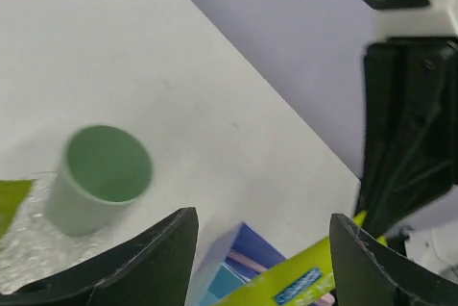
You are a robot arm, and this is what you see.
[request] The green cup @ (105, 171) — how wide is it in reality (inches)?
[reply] The green cup @ (105, 171): about 3.1 in.
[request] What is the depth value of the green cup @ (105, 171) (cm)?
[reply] The depth is 42.8 cm.
